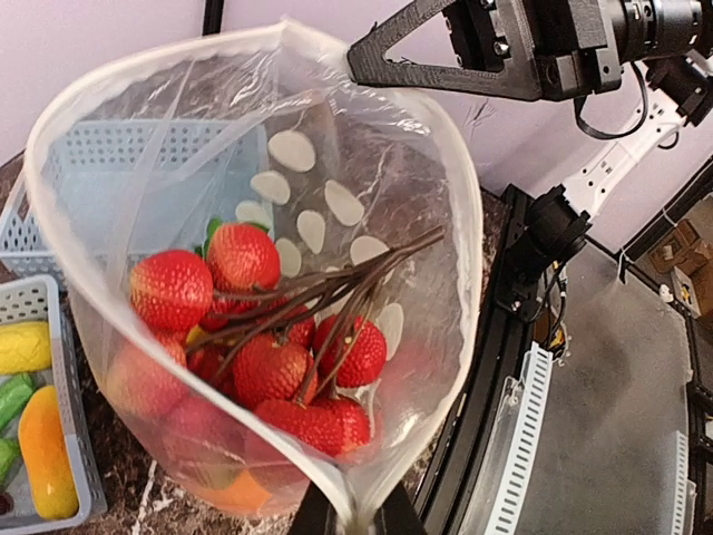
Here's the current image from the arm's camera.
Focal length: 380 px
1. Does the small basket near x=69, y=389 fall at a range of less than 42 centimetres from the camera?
Yes.
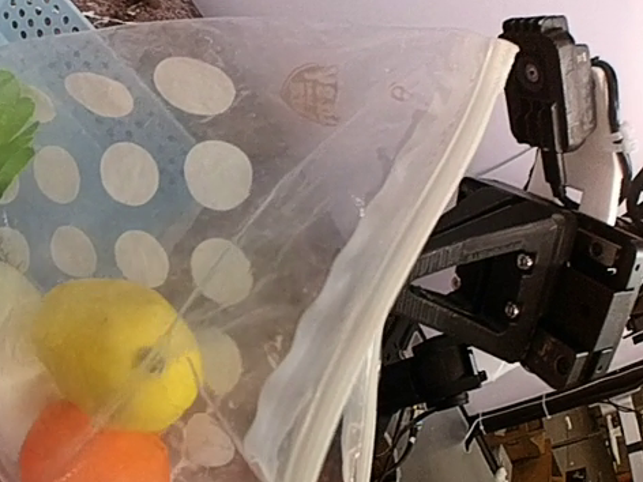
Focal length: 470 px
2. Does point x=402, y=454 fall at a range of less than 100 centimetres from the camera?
Yes.
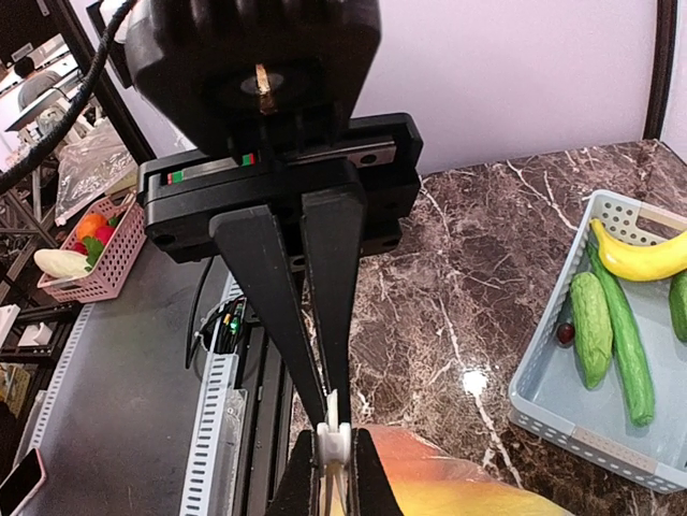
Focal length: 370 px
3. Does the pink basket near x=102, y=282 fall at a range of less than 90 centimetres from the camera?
Yes.
